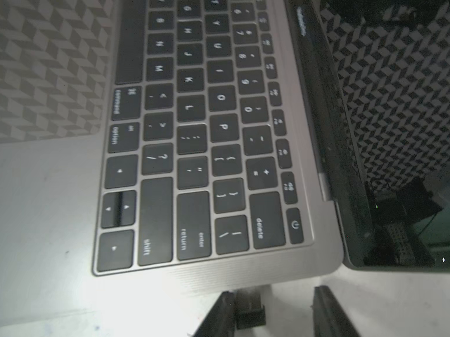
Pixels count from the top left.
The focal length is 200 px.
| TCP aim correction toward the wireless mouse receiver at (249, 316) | 0.002 m to the left; 0.009 m down |
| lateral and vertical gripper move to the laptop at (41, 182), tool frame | 0.111 m to the left; 0.042 m up |
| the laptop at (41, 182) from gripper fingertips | 0.121 m |
